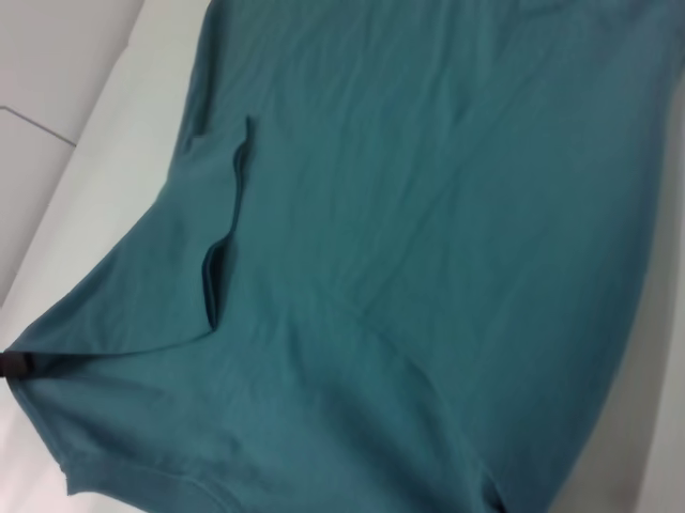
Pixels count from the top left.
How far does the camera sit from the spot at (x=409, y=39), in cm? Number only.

39

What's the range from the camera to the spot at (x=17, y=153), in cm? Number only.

87

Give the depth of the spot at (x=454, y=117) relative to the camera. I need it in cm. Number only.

33

